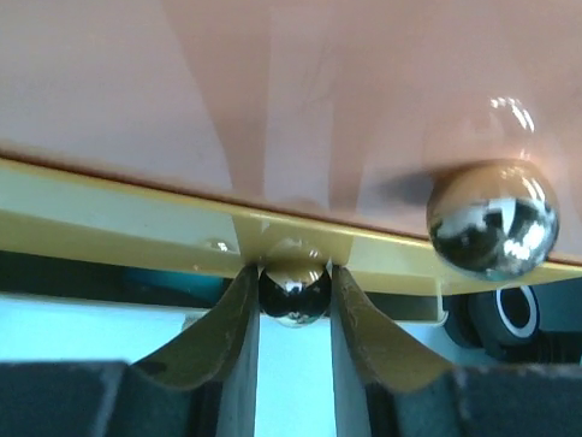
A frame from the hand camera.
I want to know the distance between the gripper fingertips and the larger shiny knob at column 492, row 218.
8.3 centimeters

